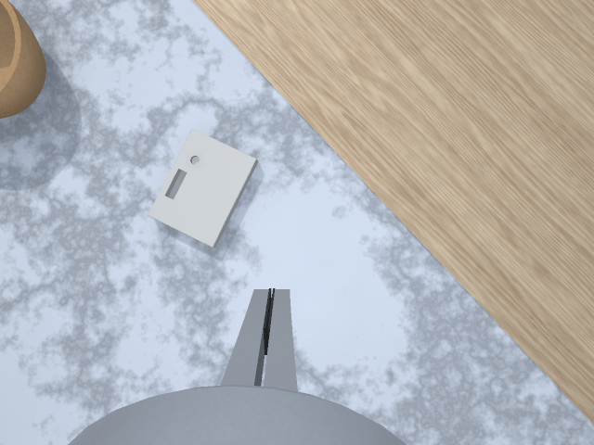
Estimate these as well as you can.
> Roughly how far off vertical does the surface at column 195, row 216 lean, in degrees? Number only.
90
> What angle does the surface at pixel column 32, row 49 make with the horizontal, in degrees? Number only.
74
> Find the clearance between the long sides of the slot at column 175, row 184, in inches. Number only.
0.3
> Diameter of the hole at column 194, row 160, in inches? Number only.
0.3
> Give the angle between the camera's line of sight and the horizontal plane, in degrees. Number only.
86
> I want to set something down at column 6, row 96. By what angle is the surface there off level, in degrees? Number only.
80
